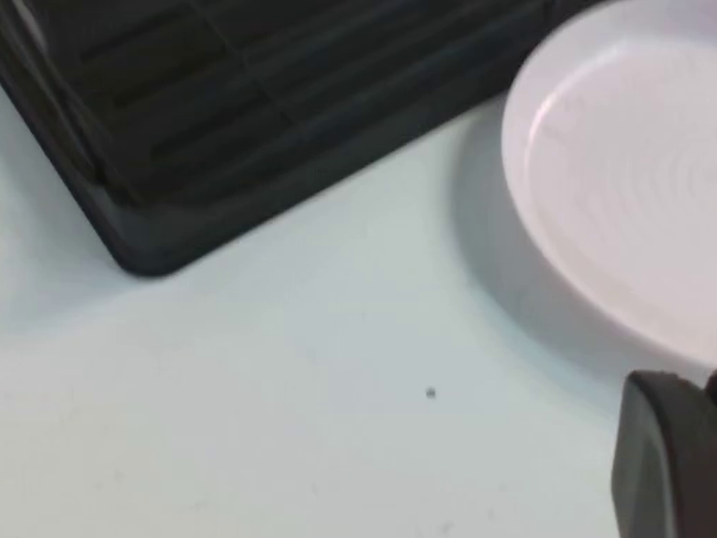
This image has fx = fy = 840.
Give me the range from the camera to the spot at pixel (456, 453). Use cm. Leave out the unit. 29.3
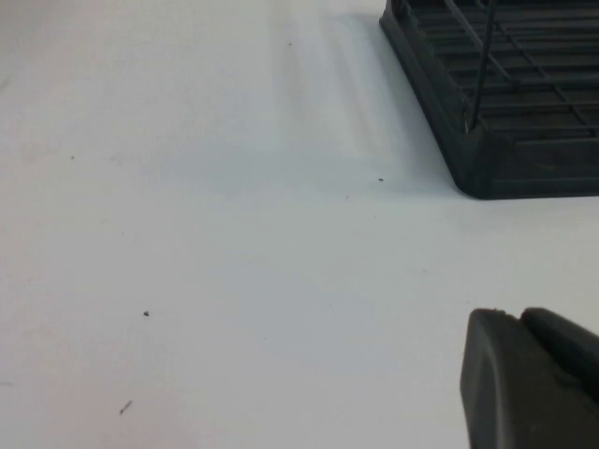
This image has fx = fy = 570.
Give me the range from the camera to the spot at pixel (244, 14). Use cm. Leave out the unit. 63.0
